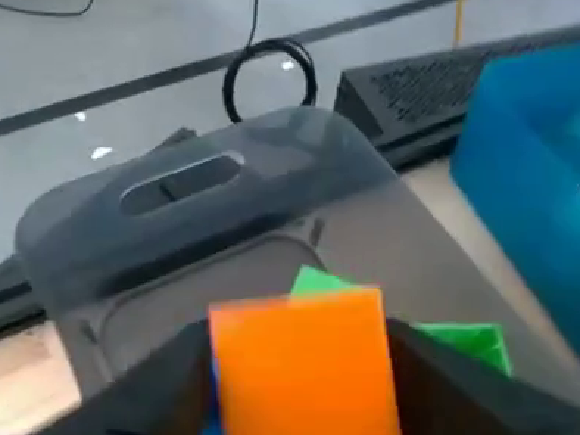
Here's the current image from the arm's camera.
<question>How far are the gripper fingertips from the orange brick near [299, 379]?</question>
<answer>Distance is 2.6 centimetres.</answer>
